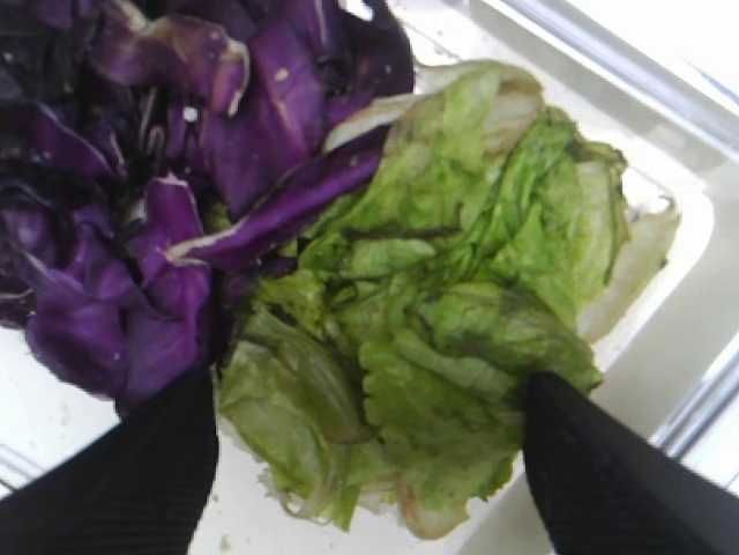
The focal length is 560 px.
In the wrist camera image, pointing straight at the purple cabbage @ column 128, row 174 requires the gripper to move up.
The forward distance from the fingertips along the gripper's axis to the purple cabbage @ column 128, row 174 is 2.9 cm.
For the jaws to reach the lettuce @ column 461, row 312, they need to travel 1.8 cm to the right, 2.3 cm up and 0.2 cm forward.
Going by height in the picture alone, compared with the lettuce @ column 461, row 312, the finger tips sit lower.
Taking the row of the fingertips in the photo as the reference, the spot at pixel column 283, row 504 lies below it.
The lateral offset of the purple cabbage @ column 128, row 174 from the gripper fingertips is 5.5 cm to the left.
